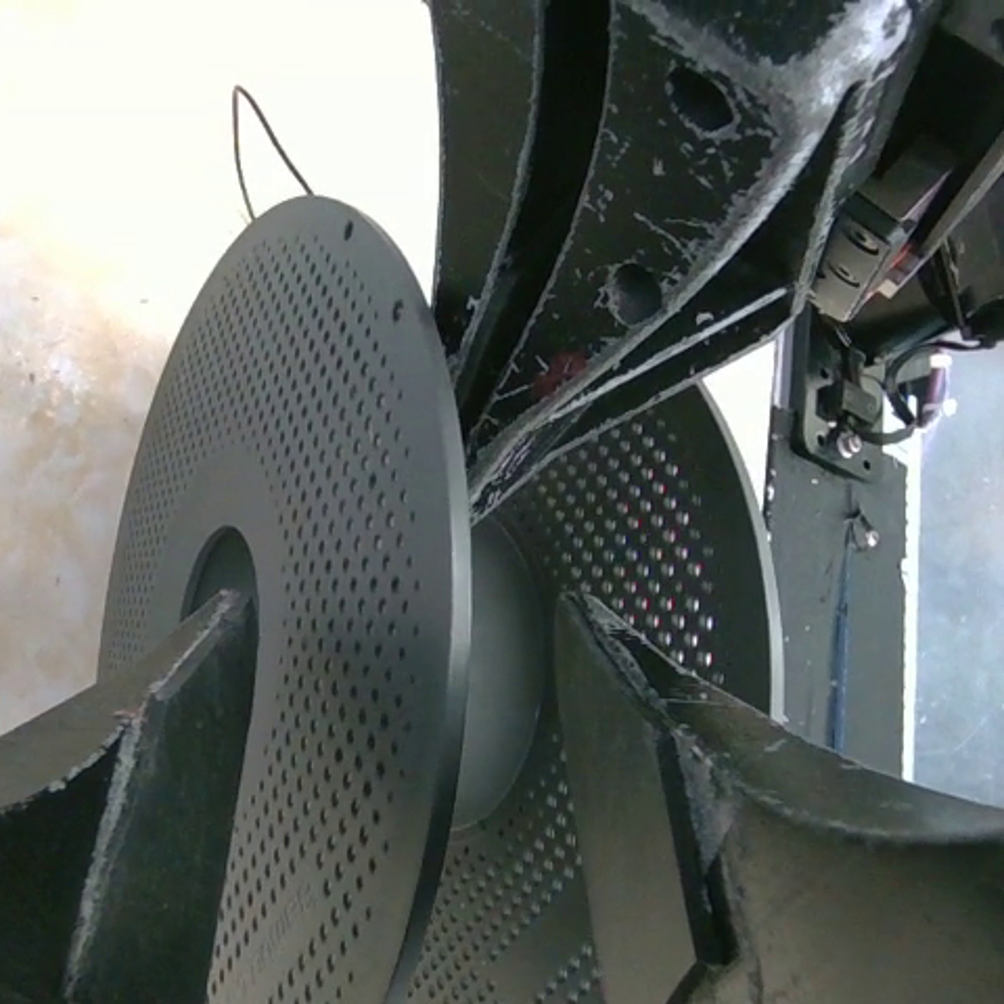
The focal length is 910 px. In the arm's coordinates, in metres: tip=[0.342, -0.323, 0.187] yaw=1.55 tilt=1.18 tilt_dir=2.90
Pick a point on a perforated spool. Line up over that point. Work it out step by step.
Perforated spool: pixel (302, 450)
Going straight down, the gripper lands at: (161, 676)
Offset right in the image ≈ -0.012 m, after correcting for the viewing angle (in raw pixels, the point is right of the landing spot)
Offset up in the image ≈ 0.033 m
Image right, in the arm's axes = (cos(yaw), sin(yaw)) = (cos(1.55), sin(1.55)) = (0.021, 1.000)
Image up, in the arm's axes = (-sin(yaw), cos(yaw)) = (-1.000, 0.021)
Move = offset right × image right + offset up × image up = -0.012 × (0.021, 1.000) + 0.033 × (-1.000, 0.021) = (-0.033, -0.011) m
Goal = tip + move = (0.342, -0.323) + (-0.033, -0.011) = (0.309, -0.334) m
Distance to move = √((-0.033)² + (-0.011)²) = 0.035 m
Lined up before moving (within 0.02 m)? 0.035 ≥ 0.02, so no
